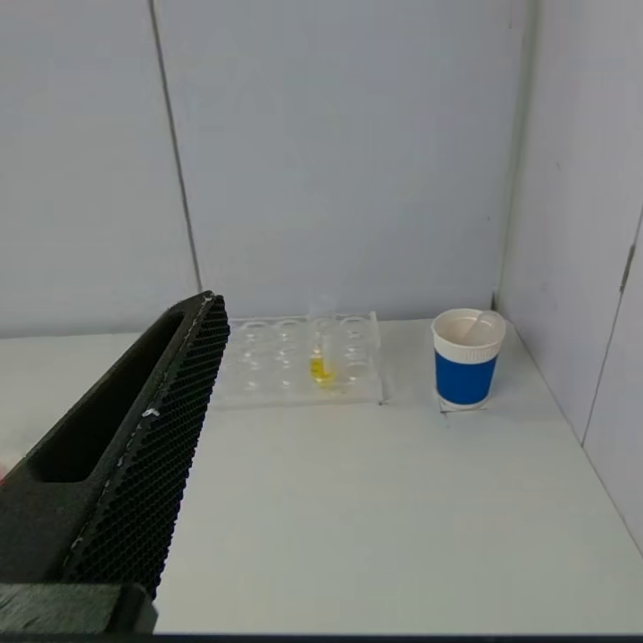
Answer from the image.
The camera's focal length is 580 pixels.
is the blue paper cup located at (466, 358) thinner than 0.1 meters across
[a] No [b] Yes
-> [b] Yes
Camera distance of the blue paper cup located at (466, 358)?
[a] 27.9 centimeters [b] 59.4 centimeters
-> [b] 59.4 centimeters
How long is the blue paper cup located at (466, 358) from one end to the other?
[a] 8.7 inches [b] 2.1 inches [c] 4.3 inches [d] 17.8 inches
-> [c] 4.3 inches
